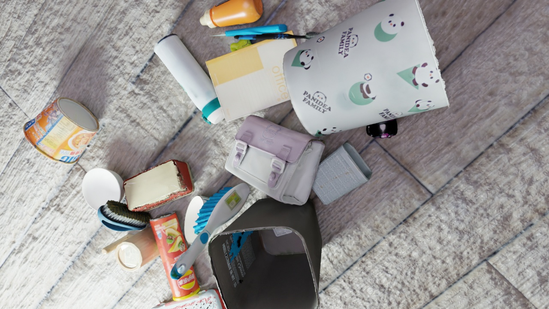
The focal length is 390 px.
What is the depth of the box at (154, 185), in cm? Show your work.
Edges: (125, 199), (190, 172)
True span across the line of sight ≈ 17.3 cm
Span in pixels = √((190 − 125)² + (199 − 172)²) = 70 px
Depth = focal length × true span ÷ span in pixels = 390 × 17.3 ÷ 70 = 96.4 cm
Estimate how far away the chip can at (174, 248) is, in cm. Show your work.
Edges: (162, 215), (187, 297)
True span across the line of sight ≈ 21.9 cm
Span in pixels = √((187 − 162)² + (297 − 215)²) = 86 px
Depth = focal length × true span ÷ span in pixels = 390 × 21.9 ÷ 86 = 99.3 cm
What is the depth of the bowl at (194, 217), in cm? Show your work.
Edges: (203, 196), (188, 244)
True span across the line of sight ≈ 12.1 cm
Span in pixels = √((203 − 188)² + (244 − 196)²) = 50 px
Depth = focal length × true span ÷ span in pixels = 390 × 12.1 ÷ 50 = 94.4 cm
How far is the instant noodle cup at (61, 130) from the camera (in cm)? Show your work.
Edges: (25, 123), (78, 159)
True span across the line of sight ≈ 16.3 cm
Span in pixels = √((78 − 25)² + (159 − 123)²) = 64 px
Depth = focal length × true span ÷ span in pixels = 390 × 16.3 ÷ 64 = 99.3 cm
